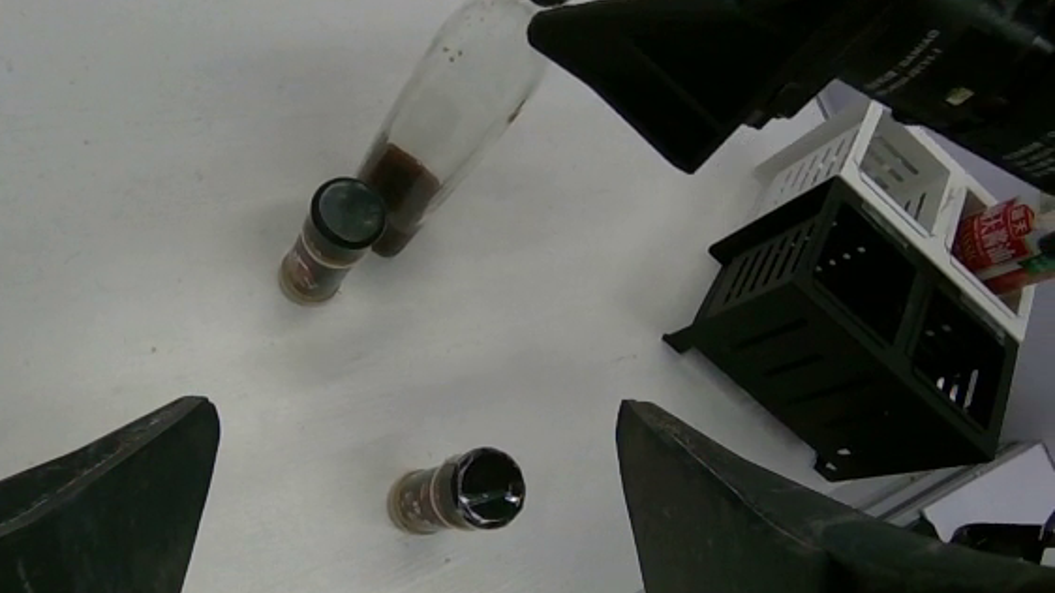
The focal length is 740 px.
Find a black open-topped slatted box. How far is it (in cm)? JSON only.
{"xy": [826, 316], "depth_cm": 46.4}
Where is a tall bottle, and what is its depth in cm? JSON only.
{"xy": [468, 89], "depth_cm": 34.1}
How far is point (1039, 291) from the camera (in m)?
0.67
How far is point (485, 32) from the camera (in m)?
0.32
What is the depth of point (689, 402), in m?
0.56
